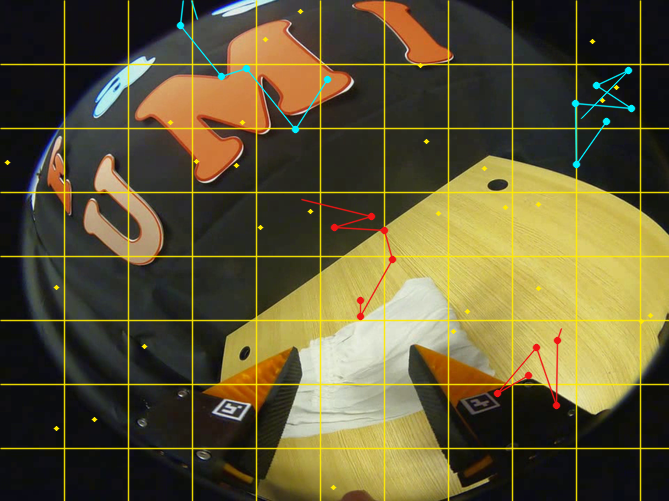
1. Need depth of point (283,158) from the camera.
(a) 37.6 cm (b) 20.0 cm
a
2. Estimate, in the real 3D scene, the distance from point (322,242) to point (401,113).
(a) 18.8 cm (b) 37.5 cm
b
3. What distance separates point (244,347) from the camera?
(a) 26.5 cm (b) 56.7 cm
b
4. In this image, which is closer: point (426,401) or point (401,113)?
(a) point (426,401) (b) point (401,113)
a
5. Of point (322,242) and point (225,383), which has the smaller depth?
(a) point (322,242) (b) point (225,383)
b
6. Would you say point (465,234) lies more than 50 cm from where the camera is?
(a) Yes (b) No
b
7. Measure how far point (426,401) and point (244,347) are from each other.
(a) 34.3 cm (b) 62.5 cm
b
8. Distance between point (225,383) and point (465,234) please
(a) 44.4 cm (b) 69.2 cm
a
